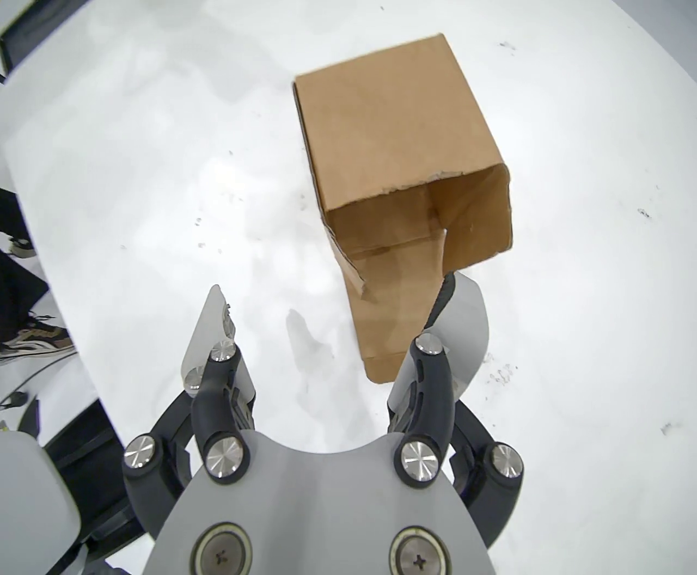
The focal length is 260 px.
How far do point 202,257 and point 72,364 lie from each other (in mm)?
649

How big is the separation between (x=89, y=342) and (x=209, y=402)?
0.766 feet

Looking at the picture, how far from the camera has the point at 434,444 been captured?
0.200 ft

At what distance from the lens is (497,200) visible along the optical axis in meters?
0.121

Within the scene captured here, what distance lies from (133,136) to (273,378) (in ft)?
0.858

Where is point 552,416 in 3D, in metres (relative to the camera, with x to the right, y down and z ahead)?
(0.159, 0.093, 0.173)

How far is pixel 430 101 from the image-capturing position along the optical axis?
4.73 inches

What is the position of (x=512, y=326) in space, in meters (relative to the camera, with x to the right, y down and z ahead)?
(0.133, 0.031, 0.183)

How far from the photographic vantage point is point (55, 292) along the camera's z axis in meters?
0.237

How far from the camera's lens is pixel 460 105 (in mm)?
117

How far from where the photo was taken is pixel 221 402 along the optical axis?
0.074 metres

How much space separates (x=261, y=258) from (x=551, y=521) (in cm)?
28.9

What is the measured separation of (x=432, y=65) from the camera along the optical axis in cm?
12.2

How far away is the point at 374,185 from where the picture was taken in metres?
0.119

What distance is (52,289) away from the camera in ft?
0.781

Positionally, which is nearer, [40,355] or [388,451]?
[388,451]

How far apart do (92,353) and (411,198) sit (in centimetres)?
29.6

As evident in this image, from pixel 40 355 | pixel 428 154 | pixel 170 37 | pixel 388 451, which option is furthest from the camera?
pixel 40 355

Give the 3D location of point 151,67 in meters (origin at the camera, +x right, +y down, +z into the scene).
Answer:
(-0.180, -0.222, 0.251)

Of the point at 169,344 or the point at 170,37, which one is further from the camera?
the point at 170,37

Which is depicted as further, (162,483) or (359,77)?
(359,77)

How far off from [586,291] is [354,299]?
174 millimetres

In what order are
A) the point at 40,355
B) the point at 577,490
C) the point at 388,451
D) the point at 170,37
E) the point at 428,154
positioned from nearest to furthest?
the point at 388,451
the point at 428,154
the point at 577,490
the point at 170,37
the point at 40,355
